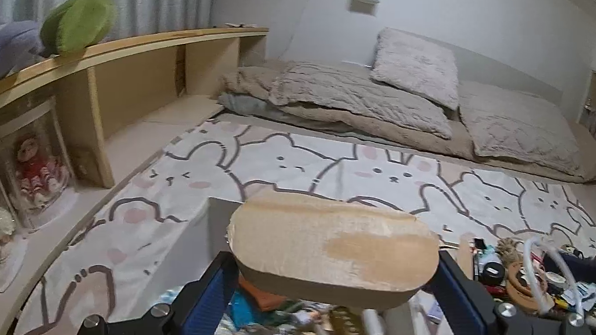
Operator: If the photo is revealed on screen with an upward wipe, which of the oval wooden block at pixel (334, 249) or the brass padlock shows up first?
Robot: the brass padlock
Operator: With a depth crop keeping only points closer than some threshold, which of the oval wooden block at pixel (334, 249) or the brass padlock could be kept while the other is removed?
Robot: the oval wooden block
